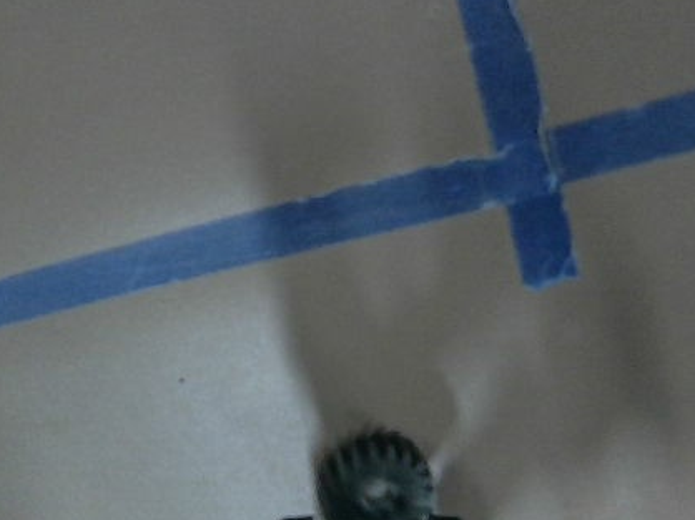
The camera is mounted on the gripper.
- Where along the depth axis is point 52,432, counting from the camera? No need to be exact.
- Approximately 0.17 m.
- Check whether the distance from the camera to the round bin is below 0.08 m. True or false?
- I can't find the round bin in this picture.
